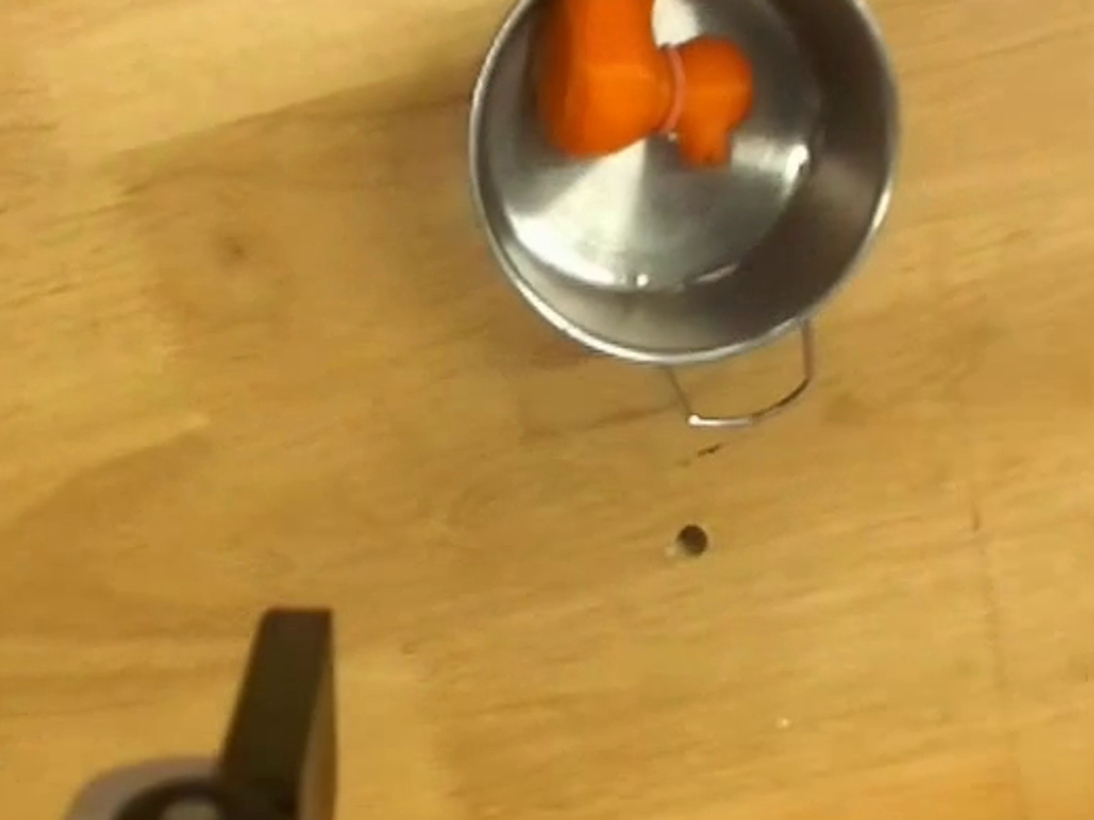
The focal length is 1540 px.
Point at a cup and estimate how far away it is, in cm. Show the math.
Location: (868, 170)
Endpoints: (510, 11), (860, 256)
Span in the image = sqrt((860 - 510)^2 + (256 - 11)^2) = 427 px
True span ≈ 10.4 cm
Distance = focal length * true span / span in the image = 1540 * 10.4 / 427 = 37.5 cm
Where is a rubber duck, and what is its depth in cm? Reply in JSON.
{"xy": [604, 66], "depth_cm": 35.3}
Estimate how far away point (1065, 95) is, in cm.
39.9
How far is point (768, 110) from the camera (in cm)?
39.4
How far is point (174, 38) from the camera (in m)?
0.392
